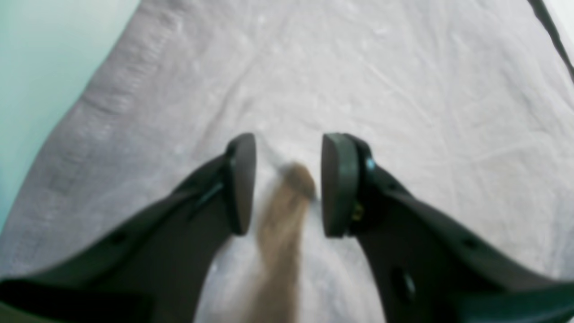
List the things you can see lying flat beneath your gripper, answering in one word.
Cloth
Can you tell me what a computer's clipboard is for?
It temporarily holds copied or cut data so that it can be pasted somewhere else.
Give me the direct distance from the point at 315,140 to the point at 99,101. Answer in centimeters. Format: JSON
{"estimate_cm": 11.7}
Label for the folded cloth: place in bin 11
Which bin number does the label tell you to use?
The label says to use bin 11.
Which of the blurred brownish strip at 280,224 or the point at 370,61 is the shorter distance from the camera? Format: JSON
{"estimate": "blurred brownish strip at 280,224"}
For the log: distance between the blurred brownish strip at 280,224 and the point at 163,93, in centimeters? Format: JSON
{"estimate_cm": 9.7}
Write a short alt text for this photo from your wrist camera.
Two dark gripper fingers reach over a wrinkled grey cloth, with a blurred brownish strip between them.
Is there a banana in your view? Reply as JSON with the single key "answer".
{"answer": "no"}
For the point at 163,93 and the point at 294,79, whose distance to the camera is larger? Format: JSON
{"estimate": "point at 294,79"}
